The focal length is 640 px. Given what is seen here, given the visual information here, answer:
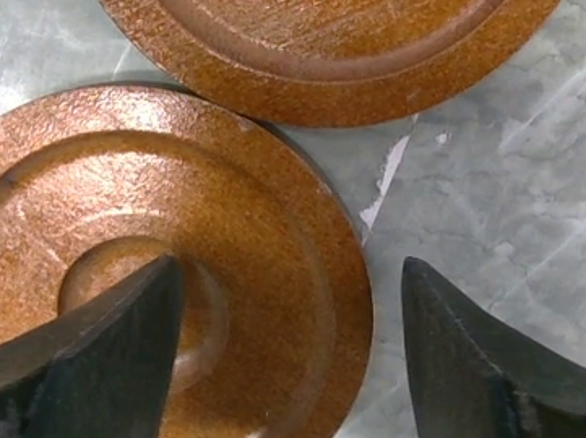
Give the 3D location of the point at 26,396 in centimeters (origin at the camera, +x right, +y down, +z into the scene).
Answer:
(-3.1, 2.1, 7.5)

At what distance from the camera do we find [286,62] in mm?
133

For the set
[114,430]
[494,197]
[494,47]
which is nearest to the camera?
[114,430]

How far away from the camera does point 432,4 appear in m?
0.13

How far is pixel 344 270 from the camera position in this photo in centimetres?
15.0

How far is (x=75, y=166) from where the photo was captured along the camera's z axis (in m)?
0.15

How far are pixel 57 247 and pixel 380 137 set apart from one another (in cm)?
8.0

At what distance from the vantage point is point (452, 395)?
96 millimetres

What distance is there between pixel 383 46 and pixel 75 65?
0.07 metres

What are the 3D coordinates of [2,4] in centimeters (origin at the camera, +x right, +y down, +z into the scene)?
(-6.5, -4.8, 14.1)

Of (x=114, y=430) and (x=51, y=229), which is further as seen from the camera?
(x=51, y=229)

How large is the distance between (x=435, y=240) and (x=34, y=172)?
3.73 inches

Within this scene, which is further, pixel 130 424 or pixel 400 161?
pixel 400 161

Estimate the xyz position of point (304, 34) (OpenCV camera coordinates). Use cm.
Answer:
(0.2, -3.8, 13.2)

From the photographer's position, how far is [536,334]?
0.16m

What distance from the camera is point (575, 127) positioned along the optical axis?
0.14 meters

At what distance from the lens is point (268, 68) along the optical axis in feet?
0.44

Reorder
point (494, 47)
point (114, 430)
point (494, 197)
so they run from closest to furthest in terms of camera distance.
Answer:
1. point (114, 430)
2. point (494, 47)
3. point (494, 197)

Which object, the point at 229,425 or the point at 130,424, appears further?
the point at 229,425

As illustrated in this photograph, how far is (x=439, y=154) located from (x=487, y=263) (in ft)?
0.10

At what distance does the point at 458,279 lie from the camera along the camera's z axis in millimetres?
156

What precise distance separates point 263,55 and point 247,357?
73 mm

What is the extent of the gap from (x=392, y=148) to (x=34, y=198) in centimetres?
8.3
